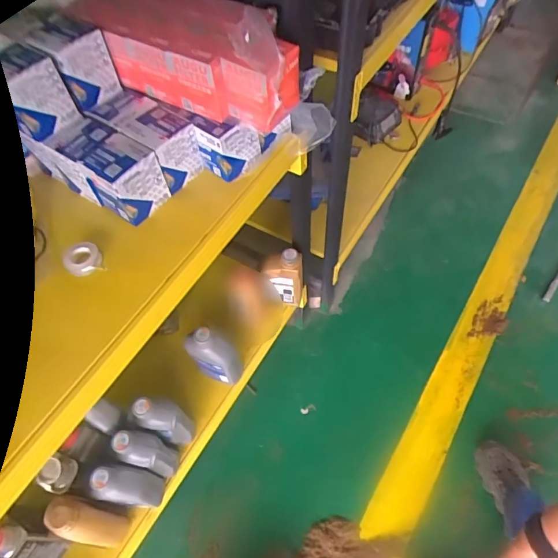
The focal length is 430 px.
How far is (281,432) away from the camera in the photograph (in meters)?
1.244

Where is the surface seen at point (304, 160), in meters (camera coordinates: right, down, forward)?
(0.050, -0.233, 0.852)

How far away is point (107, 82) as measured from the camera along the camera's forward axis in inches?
28.16

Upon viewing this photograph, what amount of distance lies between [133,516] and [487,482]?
86.9 centimetres

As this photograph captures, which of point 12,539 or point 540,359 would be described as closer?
point 12,539

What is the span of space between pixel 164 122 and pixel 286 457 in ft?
3.055

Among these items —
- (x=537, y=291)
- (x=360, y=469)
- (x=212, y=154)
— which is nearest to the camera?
(x=212, y=154)

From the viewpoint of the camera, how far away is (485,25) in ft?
5.385

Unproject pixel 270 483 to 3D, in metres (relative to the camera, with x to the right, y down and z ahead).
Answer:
(-0.022, 0.545, 1.157)

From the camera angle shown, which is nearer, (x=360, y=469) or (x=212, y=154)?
(x=212, y=154)

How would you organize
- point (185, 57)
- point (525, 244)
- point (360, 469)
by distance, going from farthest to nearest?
point (525, 244)
point (360, 469)
point (185, 57)

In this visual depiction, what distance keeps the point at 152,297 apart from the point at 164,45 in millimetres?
369

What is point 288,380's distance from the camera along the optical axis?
132.6 cm

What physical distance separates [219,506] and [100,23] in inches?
43.34

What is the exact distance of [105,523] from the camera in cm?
82.9

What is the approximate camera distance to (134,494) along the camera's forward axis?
84.1 centimetres

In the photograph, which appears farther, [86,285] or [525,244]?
[525,244]

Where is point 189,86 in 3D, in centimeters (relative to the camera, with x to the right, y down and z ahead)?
(-13.3, -28.8, 65.1)

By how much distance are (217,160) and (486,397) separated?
106.6 cm

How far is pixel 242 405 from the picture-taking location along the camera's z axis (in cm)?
125.0

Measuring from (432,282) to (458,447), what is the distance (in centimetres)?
55.5

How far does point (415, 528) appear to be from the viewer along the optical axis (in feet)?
3.631

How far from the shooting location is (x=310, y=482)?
1184mm
